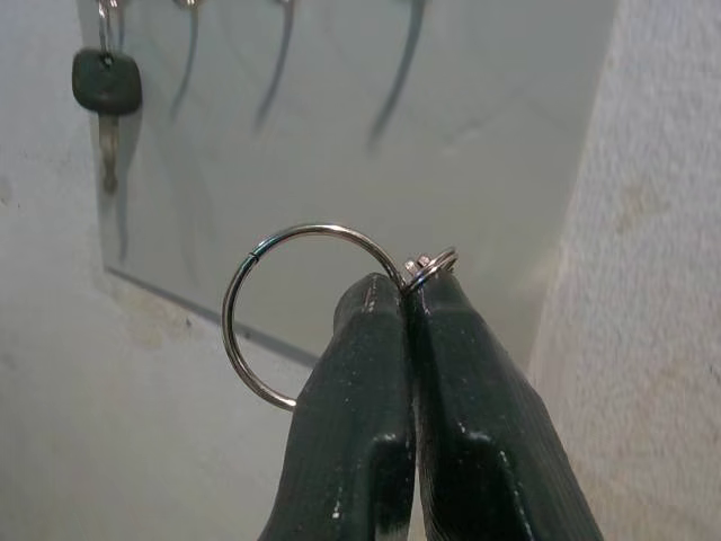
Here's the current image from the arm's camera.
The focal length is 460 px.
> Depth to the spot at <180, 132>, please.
24.2 centimetres.
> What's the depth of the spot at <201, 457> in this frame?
31.1 centimetres.
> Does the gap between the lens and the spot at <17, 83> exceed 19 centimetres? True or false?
True.
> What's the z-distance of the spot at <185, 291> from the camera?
27.3 centimetres.
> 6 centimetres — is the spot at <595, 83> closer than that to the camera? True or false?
False.
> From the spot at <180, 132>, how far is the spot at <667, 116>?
21.8 centimetres.
